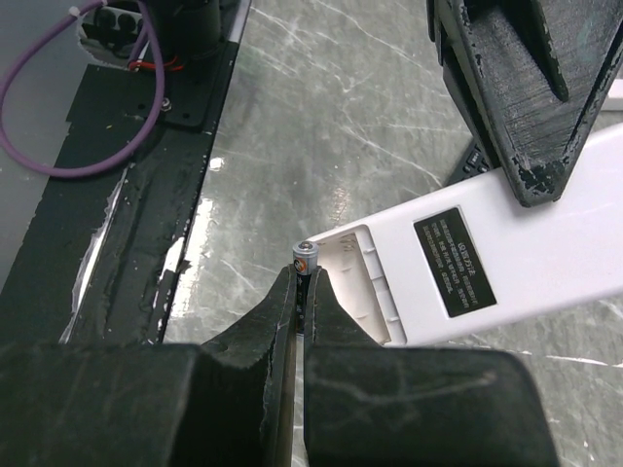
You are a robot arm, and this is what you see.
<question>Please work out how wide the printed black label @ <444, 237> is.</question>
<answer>1.6 cm</answer>
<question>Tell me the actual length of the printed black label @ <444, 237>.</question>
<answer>3.6 cm</answer>
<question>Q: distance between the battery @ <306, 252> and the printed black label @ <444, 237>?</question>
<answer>5.1 cm</answer>
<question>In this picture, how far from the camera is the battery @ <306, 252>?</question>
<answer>14.6 cm</answer>
